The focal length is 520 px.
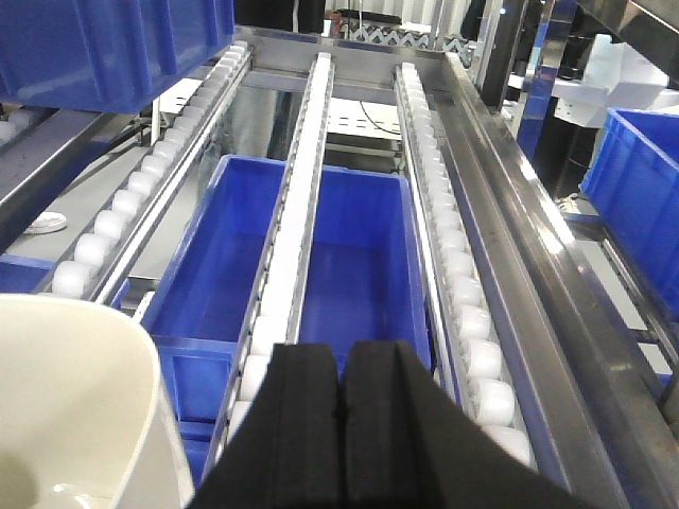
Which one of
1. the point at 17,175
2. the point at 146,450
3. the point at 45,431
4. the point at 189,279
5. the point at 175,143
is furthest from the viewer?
the point at 189,279

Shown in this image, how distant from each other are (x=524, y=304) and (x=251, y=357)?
0.677ft

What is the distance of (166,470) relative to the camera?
18.4 centimetres

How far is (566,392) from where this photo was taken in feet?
1.078

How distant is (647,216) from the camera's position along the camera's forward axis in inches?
30.26

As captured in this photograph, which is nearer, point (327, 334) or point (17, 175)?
point (17, 175)

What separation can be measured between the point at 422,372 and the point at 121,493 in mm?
106

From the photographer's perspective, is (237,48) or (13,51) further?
(237,48)

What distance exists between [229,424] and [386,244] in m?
0.692

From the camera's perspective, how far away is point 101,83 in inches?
20.02

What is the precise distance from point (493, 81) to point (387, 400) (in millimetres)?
838

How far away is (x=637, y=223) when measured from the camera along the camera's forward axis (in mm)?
789

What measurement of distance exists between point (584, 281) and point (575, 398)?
107 millimetres

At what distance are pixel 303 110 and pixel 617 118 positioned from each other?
514mm

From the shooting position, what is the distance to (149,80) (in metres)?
0.536

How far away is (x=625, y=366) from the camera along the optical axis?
329 mm

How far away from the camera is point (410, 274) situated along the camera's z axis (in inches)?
34.31

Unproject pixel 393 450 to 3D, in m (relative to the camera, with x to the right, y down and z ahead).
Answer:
(0.008, 0.032, 0.078)

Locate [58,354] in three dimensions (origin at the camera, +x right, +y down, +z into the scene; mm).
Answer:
(-120, 52, 226)

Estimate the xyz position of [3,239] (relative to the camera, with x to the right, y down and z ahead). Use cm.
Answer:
(-26.8, 0.3, 42.2)

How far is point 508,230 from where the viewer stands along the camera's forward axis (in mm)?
479

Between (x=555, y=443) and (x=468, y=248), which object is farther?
(x=468, y=248)

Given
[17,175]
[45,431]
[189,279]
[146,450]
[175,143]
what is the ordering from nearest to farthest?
[146,450] < [45,431] < [17,175] < [175,143] < [189,279]
